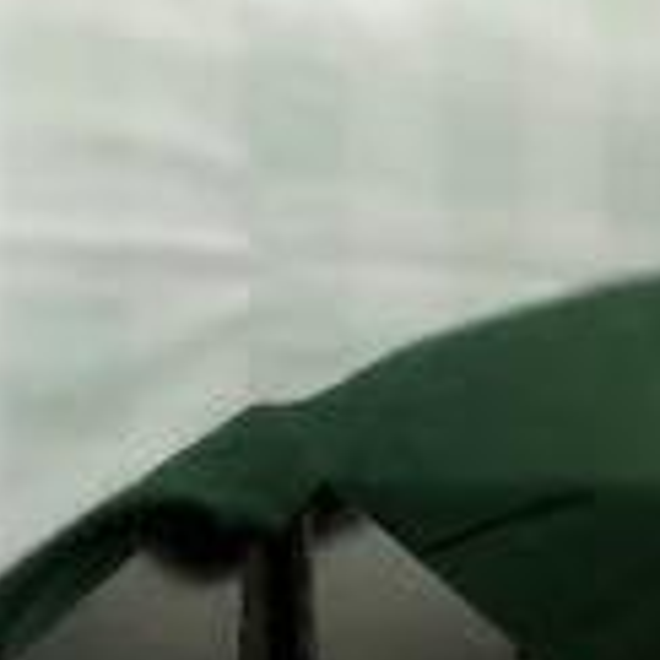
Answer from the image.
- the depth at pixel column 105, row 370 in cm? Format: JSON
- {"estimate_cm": 36.8}
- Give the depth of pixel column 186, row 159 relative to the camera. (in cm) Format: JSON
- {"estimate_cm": 38.9}
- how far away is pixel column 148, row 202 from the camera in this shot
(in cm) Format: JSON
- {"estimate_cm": 38.0}
